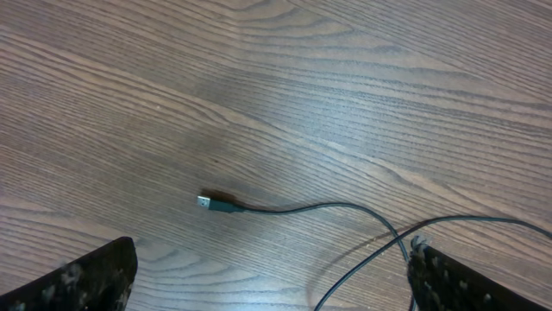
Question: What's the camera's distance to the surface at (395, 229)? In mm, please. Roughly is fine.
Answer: 311

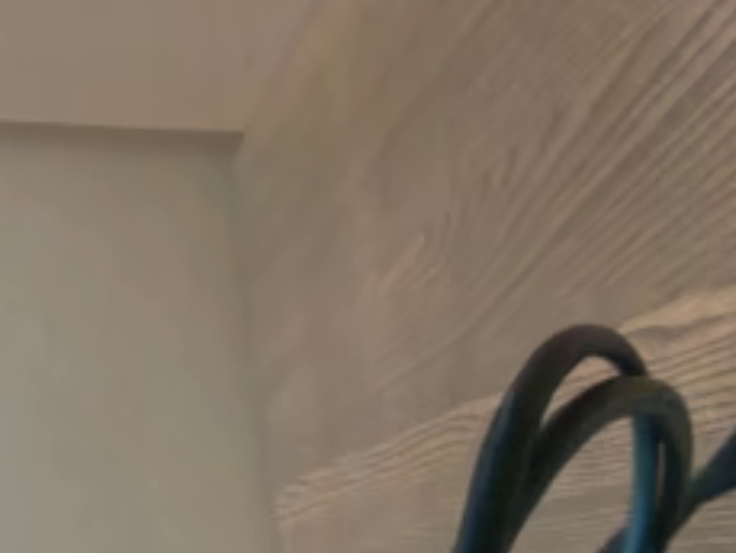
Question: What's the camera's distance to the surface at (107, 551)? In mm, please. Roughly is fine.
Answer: 1023

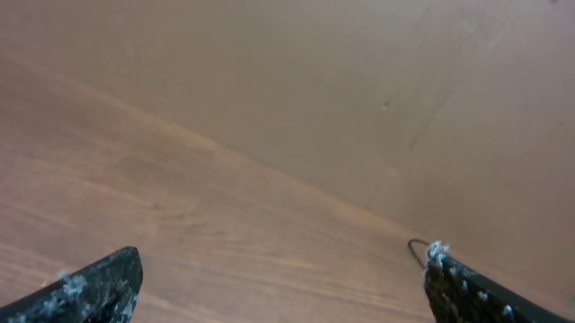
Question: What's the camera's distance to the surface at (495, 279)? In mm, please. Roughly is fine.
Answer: 677

